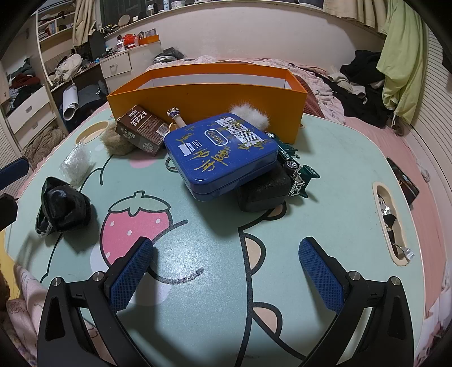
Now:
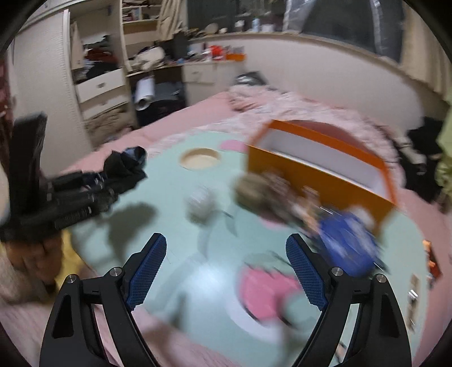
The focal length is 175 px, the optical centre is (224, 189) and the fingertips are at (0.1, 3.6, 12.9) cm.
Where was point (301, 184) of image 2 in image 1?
[166, 109]
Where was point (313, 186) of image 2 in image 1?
[179, 106]
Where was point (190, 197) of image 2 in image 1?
[64, 162]
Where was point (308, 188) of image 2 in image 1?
[172, 109]
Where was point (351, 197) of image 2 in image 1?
[232, 102]
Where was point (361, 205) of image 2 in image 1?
[249, 106]
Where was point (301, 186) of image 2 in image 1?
[167, 111]
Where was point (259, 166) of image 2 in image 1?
[122, 111]
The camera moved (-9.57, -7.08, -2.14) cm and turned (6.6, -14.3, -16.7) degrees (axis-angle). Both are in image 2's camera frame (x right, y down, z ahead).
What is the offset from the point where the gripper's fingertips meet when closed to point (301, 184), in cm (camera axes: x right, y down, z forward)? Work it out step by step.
In image 1: (166, 109)
Lens distortion: too large to triangulate
Depth ≈ 21.1 cm
Right of the camera ≈ 10.0 cm
Down from the camera ≈ -0.7 cm
From the fingertips = (right, down, depth) - fingertips = (10.0, -0.7, 21.1) - (0.1, 3.6, 12.9) = (9.9, -4.3, 8.2) cm
Would closing now pinch that exact spot? no
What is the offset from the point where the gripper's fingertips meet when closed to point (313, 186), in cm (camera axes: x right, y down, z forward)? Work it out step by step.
In image 1: (179, 106)
Lens distortion: too large to triangulate
Depth ≈ 20.5 cm
Right of the camera ≈ 11.5 cm
Down from the camera ≈ -0.4 cm
From the fingertips = (right, down, depth) - fingertips = (11.5, -0.4, 20.5) - (0.1, 3.6, 12.9) = (11.4, -4.0, 7.6) cm
Would closing now pinch that exact spot? no
